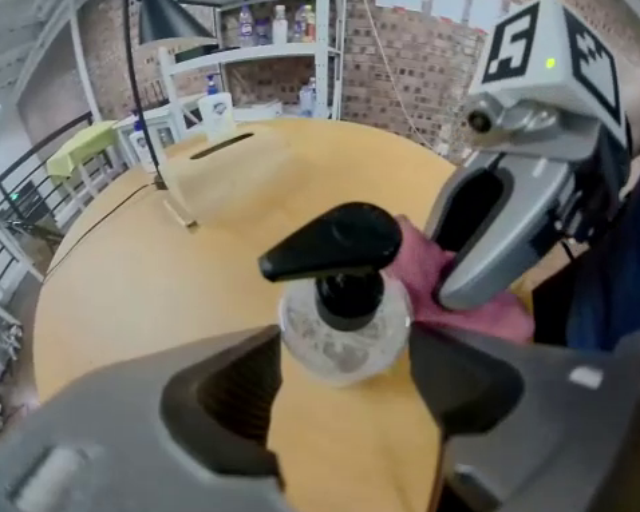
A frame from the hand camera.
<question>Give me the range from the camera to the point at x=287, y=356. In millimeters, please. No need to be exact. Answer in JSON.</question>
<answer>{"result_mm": 188}</answer>
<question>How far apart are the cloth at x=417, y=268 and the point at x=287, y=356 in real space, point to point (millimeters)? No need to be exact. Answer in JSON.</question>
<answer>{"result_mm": 149}</answer>
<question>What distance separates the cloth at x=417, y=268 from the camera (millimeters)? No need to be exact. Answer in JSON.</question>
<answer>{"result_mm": 103}</answer>
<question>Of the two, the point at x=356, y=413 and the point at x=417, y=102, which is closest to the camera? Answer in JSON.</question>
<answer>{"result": "point at x=356, y=413"}</answer>
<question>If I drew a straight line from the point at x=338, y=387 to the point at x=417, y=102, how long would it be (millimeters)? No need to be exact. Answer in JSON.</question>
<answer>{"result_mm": 1614}</answer>
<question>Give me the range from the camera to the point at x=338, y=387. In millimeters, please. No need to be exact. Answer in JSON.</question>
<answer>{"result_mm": 170}</answer>
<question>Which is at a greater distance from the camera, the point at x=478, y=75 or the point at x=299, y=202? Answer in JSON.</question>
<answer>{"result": "point at x=299, y=202"}</answer>
